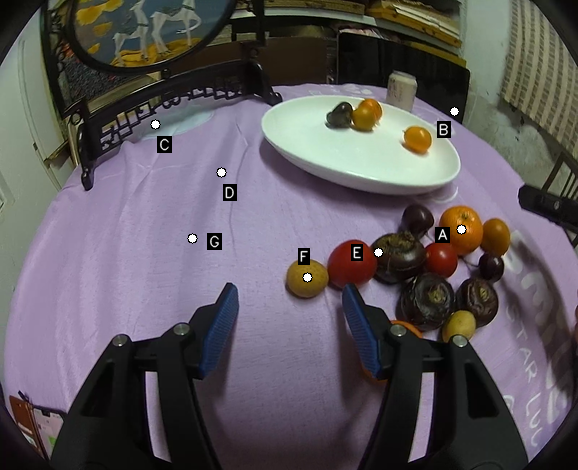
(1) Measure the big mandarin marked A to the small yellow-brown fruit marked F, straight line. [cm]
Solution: about 13.3 centimeters
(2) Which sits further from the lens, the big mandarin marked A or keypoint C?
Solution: keypoint C
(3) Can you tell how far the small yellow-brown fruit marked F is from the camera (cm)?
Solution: about 12.6 centimeters
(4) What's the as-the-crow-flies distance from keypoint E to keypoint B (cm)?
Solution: about 154.3 centimeters
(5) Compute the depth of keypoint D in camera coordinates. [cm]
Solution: about 22.8 centimeters
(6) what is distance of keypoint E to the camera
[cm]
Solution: about 13.9 centimeters
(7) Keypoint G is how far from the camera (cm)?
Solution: about 16.8 centimeters
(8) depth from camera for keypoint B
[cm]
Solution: about 99.3 centimeters
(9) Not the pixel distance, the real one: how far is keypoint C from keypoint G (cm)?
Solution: about 36.8 centimeters
